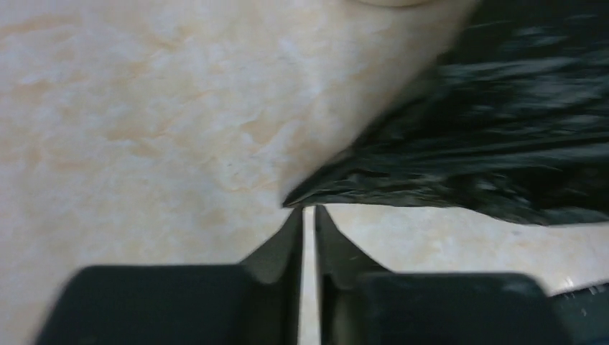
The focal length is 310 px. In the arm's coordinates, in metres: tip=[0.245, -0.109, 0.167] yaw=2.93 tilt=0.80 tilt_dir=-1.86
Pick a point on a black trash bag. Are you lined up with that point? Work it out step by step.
Black trash bag: at (489, 145)
Where the gripper would land if it went straight down: (297, 180)
Error right in the image: about 0.131 m
Error up in the image: about 0.032 m
Image right, in the arm's axes = (cos(yaw), sin(yaw)) = (cos(2.93), sin(2.93)) = (-0.978, 0.210)
Image up, in the arm's axes = (-sin(yaw), cos(yaw)) = (-0.210, -0.978)
Move = error right * image right + error up * image up = 0.131 * (-0.978, 0.210) + 0.032 * (-0.210, -0.978) = (-0.135, -0.004) m
New position = tip + move = (0.245, -0.109) + (-0.135, -0.004) = (0.110, -0.113) m
Distance to move = sqrt((-0.135)^2 + (-0.004)^2) = 0.135 m
Lined up (within 0.02 m)? 0.135 >= 0.02, so no
